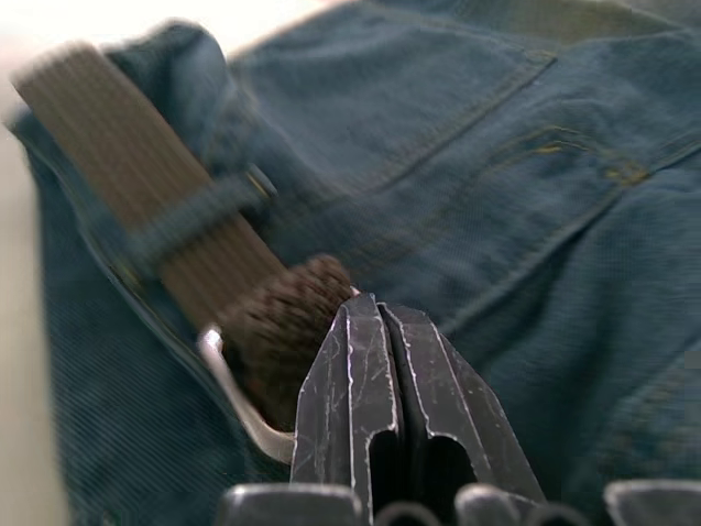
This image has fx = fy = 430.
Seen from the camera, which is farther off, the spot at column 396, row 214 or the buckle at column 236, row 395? the spot at column 396, row 214
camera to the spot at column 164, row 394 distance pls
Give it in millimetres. 108 mm
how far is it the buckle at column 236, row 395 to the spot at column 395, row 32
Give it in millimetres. 193 mm
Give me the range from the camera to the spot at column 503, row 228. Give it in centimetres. 12.8 cm
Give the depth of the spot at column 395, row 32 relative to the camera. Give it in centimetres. 21.3 cm
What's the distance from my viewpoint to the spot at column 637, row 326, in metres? 0.097 m
